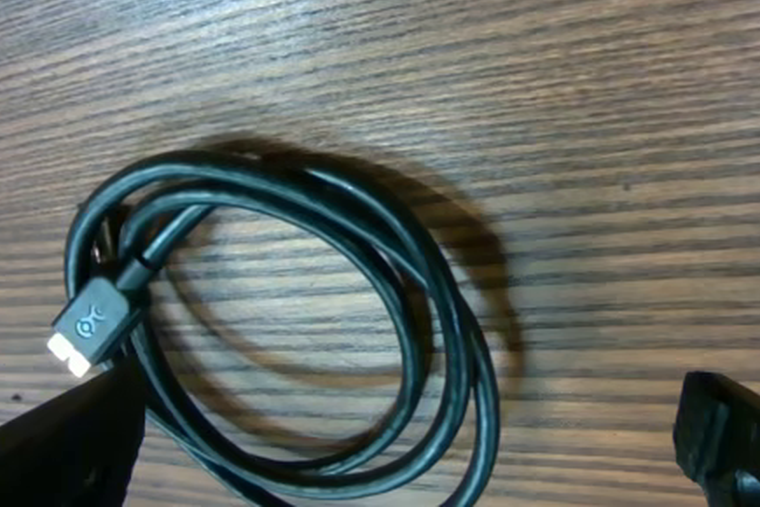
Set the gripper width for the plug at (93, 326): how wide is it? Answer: 1.5 cm
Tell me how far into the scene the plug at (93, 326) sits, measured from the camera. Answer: 13.2 cm
